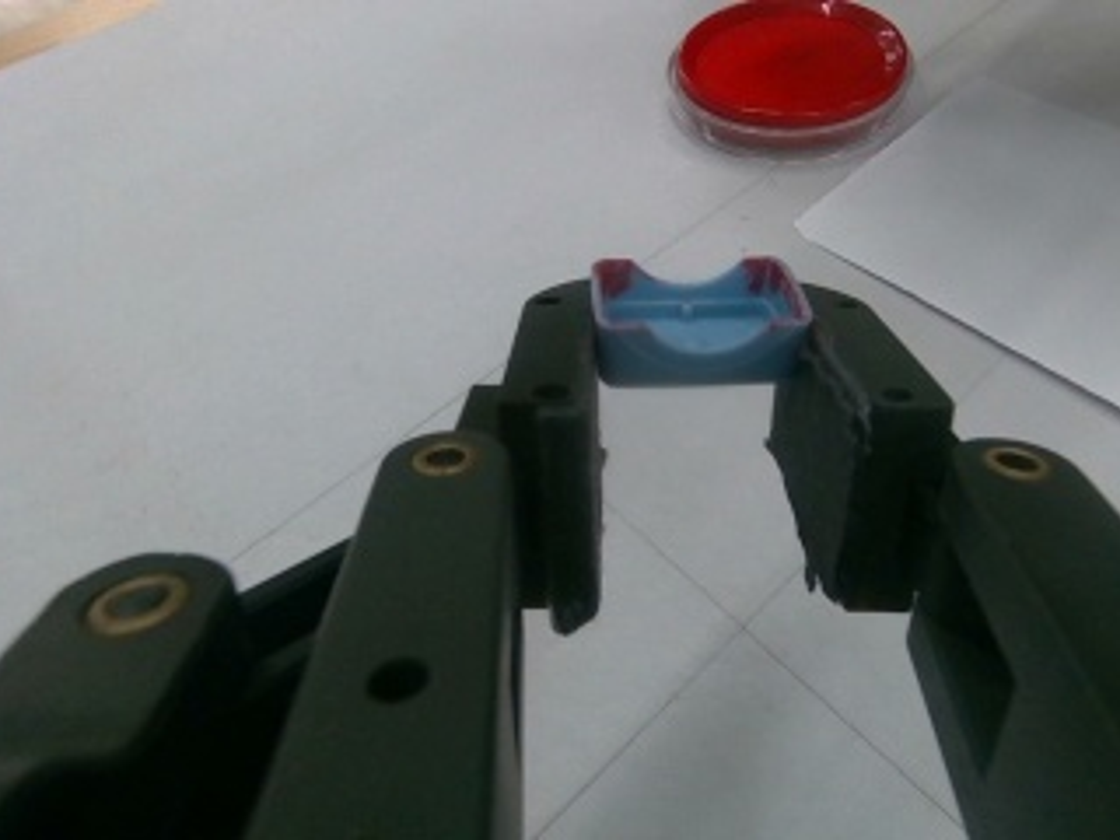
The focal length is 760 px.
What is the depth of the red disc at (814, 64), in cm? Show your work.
True size ≈ 7.4 cm
Edge pixels: (677, 64), (908, 64)
Size in pixels = 908 - 677 = 231 px
Depth = focal length · true size / size in pixels = 760 · 7.4 / 231 = 24.3 cm
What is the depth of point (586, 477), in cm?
8.5
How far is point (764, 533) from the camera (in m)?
0.16
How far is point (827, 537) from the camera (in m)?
0.09
